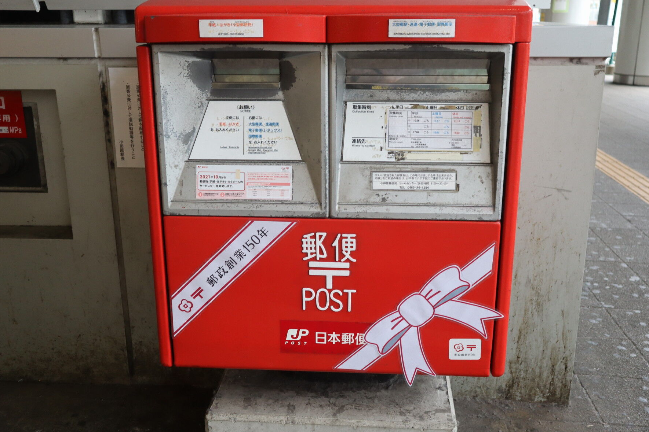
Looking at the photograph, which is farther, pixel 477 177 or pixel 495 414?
pixel 495 414

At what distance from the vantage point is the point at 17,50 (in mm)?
2234

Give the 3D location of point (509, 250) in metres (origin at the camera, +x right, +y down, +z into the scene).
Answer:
(0.53, 0.10, 1.64)

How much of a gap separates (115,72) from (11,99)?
510 mm

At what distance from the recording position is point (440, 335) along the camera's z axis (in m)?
1.72

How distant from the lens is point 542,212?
229 cm

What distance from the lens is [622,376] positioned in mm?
2737

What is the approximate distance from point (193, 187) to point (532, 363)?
5.55 ft

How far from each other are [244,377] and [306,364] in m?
0.30

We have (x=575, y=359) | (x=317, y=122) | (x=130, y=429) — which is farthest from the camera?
(x=575, y=359)

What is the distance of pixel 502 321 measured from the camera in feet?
5.60

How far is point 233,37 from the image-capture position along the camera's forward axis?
1490 millimetres

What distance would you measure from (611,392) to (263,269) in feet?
6.12

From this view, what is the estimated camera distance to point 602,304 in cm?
345

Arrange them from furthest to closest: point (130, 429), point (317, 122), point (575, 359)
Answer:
point (575, 359)
point (130, 429)
point (317, 122)

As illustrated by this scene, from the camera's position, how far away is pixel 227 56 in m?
1.64

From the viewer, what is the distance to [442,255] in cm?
165

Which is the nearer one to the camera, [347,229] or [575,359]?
[347,229]

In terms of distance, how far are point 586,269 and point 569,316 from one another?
1.76m

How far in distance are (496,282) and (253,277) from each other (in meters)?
0.71

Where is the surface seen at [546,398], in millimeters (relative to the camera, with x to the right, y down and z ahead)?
(979, 804, 2542)

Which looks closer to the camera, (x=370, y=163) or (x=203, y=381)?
(x=370, y=163)

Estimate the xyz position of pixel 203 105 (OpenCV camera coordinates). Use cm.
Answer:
(-35, -32, 164)
